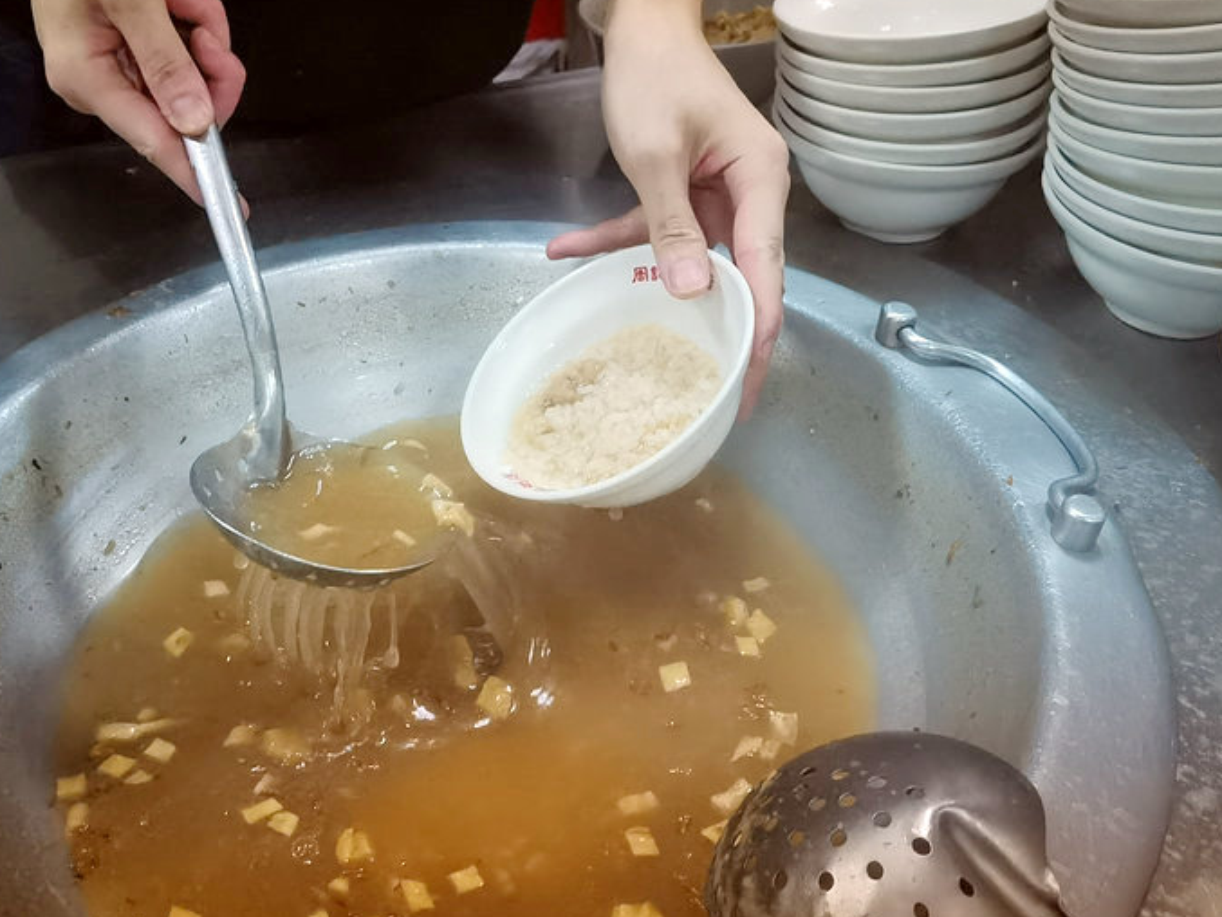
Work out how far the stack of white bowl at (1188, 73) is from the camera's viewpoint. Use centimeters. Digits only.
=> 48.9
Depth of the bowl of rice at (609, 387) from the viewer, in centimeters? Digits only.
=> 52.2
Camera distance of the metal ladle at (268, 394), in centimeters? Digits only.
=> 54.6
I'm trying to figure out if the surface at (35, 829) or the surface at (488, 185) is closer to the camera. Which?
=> surface at (35, 829)
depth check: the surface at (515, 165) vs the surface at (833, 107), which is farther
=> surface at (515, 165)
